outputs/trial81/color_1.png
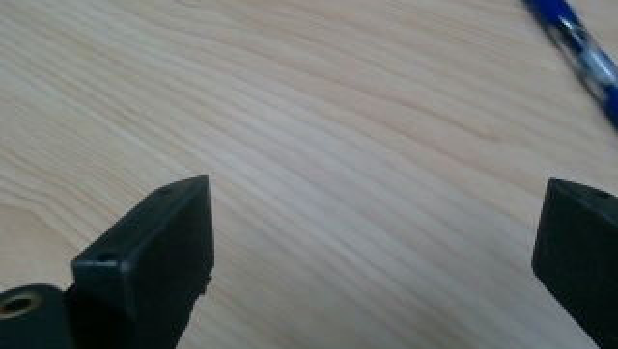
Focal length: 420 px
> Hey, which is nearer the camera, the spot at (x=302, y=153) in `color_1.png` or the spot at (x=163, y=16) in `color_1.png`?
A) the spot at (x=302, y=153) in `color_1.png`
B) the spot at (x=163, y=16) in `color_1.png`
A
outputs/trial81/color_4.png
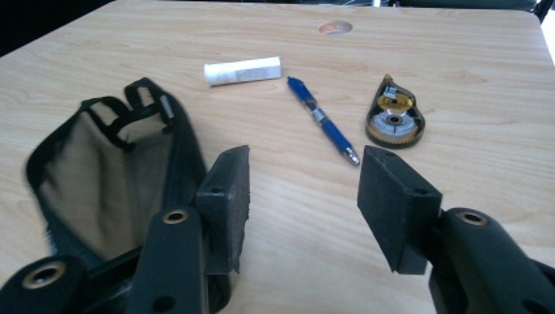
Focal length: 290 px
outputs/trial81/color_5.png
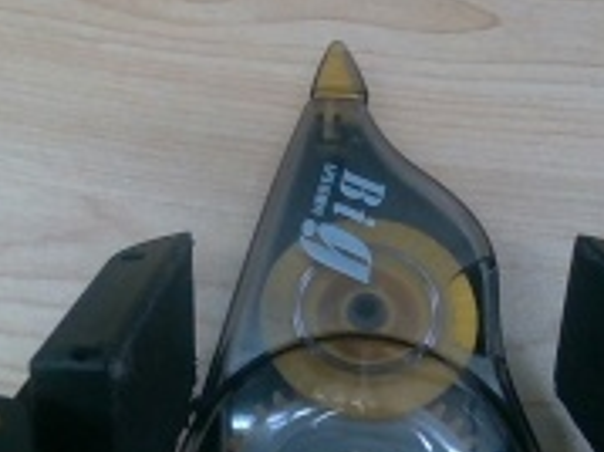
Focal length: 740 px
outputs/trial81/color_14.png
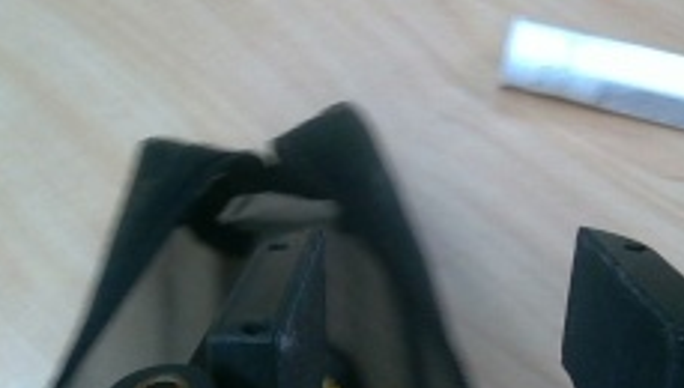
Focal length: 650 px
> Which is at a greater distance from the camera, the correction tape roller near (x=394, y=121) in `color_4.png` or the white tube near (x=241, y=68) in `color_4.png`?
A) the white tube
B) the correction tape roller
A
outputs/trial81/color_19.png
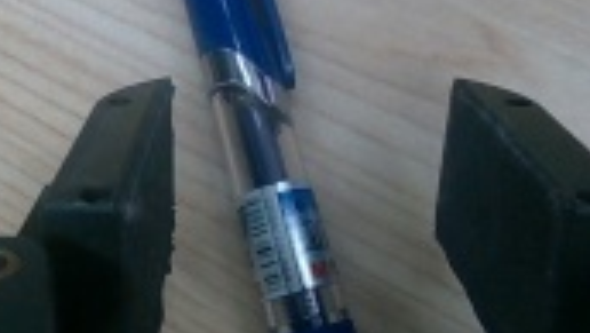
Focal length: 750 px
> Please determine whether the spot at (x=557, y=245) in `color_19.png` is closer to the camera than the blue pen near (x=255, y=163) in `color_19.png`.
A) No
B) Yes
B
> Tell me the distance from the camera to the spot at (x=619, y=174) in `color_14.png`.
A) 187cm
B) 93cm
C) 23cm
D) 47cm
C
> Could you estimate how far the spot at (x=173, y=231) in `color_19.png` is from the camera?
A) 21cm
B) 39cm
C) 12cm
C
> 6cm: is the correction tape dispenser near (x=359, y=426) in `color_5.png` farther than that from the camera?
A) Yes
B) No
A
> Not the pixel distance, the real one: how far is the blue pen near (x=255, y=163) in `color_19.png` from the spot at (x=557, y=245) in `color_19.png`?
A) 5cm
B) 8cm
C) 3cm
A
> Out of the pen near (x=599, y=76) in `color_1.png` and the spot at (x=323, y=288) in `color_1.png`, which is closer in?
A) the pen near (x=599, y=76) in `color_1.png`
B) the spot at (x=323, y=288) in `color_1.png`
B
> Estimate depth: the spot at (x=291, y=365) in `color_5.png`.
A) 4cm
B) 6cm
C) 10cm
C
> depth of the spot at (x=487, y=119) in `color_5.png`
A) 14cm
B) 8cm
A
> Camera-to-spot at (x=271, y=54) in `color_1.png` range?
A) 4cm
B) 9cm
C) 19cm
C
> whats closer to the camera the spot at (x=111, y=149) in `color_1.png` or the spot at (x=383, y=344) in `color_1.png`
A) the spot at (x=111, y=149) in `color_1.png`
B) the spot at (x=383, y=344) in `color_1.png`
B
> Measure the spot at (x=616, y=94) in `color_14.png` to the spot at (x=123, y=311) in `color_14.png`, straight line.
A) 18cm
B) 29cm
A
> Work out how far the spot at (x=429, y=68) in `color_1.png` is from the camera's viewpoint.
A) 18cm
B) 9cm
A
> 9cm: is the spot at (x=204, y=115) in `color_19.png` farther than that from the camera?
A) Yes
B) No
A
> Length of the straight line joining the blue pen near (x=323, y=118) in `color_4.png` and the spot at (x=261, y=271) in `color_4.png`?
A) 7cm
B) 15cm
B
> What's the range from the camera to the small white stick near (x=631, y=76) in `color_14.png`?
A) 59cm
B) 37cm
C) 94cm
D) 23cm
D
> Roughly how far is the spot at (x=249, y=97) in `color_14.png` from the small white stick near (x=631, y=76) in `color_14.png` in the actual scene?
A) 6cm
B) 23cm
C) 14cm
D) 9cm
C
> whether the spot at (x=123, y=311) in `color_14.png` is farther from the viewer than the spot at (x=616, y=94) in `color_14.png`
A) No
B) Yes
A
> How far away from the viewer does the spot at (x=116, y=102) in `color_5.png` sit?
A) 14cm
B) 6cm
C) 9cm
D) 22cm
A
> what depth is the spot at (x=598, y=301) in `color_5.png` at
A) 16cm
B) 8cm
B
